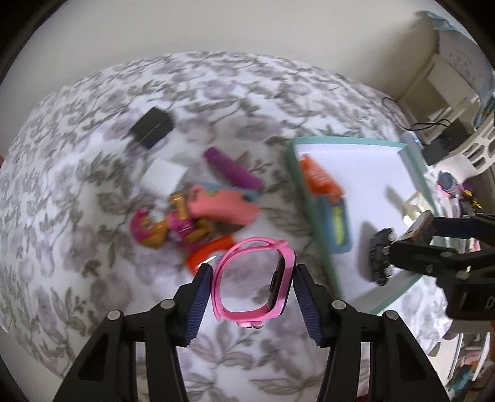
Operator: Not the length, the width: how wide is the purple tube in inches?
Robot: 0.8
